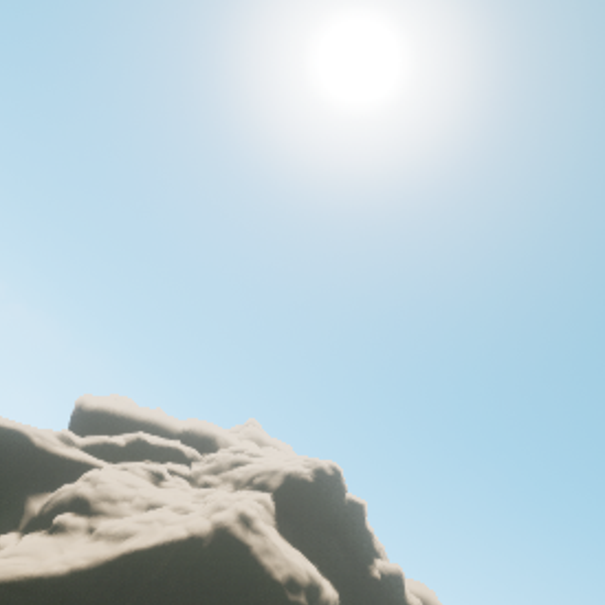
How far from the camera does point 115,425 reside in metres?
71.4

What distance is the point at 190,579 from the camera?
41472 millimetres

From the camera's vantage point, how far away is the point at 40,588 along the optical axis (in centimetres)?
3784

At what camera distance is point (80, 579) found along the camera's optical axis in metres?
39.0

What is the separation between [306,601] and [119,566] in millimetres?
11699

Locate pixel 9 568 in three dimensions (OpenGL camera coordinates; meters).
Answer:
(-15.56, -14.12, -37.84)

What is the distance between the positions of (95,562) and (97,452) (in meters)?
18.2

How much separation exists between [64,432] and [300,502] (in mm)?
19383

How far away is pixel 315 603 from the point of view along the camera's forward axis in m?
44.2

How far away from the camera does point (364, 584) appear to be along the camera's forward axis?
59.0 m

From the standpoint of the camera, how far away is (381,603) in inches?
2358

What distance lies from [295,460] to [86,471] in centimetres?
1693

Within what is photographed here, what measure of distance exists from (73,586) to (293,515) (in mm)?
20121

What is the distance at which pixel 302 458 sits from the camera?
200 ft

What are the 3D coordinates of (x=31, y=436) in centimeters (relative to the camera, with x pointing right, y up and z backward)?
(-1995, -983, -5239)

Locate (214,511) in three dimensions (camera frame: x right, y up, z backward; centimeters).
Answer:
(-582, -1379, -4683)

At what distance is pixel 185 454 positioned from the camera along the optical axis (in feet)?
207
